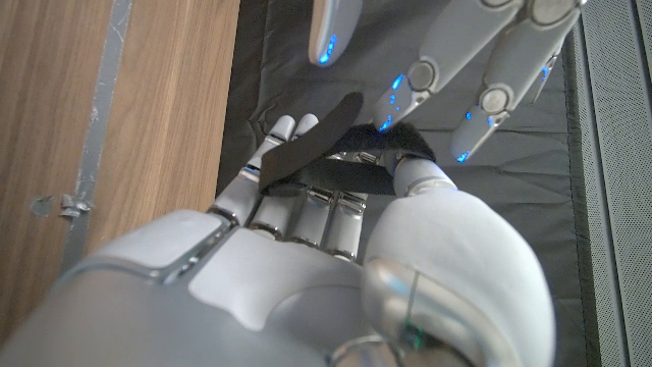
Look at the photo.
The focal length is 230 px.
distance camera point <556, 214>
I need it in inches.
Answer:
Around 21.1in.
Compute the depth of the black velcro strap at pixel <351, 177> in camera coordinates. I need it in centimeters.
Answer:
Maybe 11.5cm.
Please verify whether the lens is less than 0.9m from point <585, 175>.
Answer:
yes
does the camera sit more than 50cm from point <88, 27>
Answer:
no
